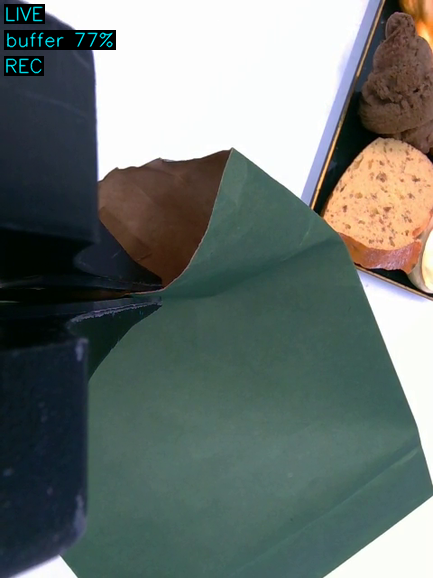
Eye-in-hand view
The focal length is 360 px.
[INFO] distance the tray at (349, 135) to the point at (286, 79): 8 centimetres
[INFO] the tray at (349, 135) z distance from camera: 32 centimetres
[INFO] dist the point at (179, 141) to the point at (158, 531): 29 centimetres
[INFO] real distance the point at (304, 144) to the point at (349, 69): 9 centimetres
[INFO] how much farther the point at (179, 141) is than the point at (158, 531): 9 centimetres
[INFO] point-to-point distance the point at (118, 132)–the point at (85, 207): 29 centimetres
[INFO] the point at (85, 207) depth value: 3 centimetres
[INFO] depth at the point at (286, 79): 32 centimetres
